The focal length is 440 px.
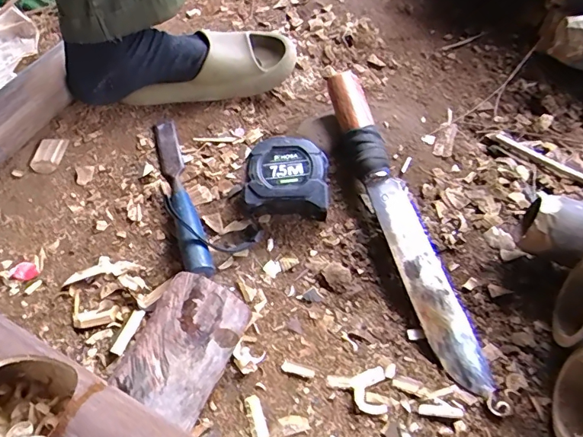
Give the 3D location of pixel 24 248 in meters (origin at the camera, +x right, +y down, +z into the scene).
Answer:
(-0.278, 0.031, 0.434)

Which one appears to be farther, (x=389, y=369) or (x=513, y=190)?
(x=513, y=190)

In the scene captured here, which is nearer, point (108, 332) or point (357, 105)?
point (108, 332)

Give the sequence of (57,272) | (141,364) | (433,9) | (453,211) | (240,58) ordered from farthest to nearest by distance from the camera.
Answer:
(433,9) > (240,58) > (453,211) > (57,272) > (141,364)

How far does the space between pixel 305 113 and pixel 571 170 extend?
29.3 centimetres

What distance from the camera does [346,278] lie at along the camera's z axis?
422mm

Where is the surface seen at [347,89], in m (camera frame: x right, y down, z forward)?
(0.062, -0.146, 0.495)

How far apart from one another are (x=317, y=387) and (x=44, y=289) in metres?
0.27

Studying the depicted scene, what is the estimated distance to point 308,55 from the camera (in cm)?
60.4

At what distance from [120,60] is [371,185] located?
313 mm

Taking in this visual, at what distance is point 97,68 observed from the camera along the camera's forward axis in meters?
0.48

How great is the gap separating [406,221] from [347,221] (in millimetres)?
57

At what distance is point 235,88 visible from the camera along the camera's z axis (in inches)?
21.01

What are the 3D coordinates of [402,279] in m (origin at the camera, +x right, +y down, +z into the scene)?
(0.099, 0.055, 0.412)

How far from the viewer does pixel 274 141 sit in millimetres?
448

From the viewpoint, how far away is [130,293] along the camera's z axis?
15.91 inches

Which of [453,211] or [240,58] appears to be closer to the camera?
[453,211]

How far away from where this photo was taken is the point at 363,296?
1.366 feet

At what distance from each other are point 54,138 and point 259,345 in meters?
0.36

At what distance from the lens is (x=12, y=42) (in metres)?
0.63

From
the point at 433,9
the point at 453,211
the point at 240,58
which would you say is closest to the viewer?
the point at 453,211

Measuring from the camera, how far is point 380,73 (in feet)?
1.92

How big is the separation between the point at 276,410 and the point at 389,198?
0.737ft
